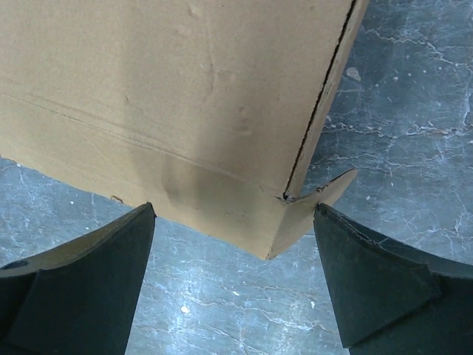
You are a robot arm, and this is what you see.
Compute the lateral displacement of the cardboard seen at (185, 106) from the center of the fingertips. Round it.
left 2cm
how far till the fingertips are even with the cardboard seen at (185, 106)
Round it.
2cm
